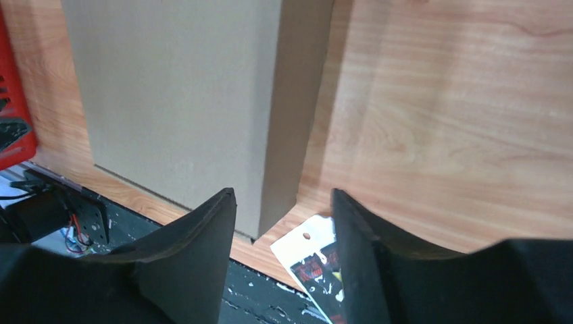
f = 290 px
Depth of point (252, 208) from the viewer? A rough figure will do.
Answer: 20 cm
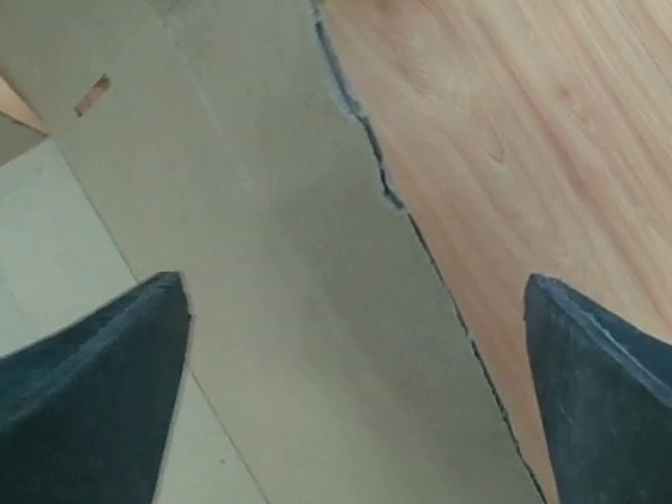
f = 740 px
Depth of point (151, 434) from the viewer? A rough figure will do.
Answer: 13 cm
